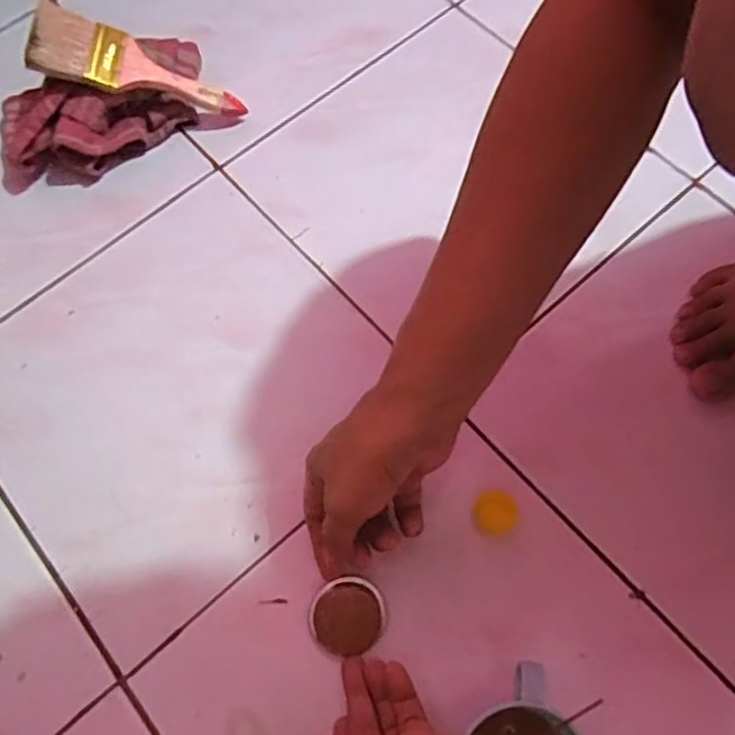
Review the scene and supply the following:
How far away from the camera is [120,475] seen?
0.491 meters

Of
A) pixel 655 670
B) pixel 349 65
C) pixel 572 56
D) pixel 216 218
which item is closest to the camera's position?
pixel 572 56

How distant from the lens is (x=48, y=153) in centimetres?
57.4

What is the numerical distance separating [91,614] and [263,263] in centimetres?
29.5

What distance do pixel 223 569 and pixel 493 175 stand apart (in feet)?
1.048

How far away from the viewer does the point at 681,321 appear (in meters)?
0.508

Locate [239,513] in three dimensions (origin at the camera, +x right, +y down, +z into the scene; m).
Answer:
(-0.093, 0.106, 0.471)

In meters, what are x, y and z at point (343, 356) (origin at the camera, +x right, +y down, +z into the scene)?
(-0.019, -0.009, 0.514)

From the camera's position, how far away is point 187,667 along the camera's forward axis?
0.435 metres

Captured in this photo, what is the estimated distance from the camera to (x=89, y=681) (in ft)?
1.427

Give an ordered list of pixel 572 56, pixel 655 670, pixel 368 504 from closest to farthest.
pixel 572 56
pixel 368 504
pixel 655 670

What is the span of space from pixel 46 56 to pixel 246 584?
46.1 centimetres

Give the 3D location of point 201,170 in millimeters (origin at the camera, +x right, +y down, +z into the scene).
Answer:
(-156, -185, 603)

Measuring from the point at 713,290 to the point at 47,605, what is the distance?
1.796 ft

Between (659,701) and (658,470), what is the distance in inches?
6.06

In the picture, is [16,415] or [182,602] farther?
[16,415]

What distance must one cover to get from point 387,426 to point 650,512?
0.230 metres

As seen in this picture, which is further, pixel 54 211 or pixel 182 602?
pixel 54 211

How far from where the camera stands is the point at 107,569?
0.463 meters

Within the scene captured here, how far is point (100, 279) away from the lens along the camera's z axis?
1.798 ft

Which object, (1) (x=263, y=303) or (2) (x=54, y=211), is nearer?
(1) (x=263, y=303)

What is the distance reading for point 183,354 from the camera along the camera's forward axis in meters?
0.523

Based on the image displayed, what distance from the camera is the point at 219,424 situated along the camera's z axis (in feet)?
1.637
